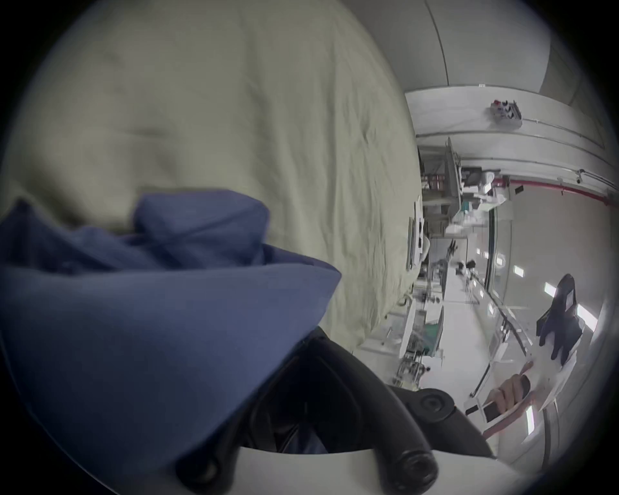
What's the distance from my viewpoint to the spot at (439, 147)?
1.37 meters
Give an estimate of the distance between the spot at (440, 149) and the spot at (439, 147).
0.02 meters
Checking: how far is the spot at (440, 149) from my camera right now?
1.38 meters
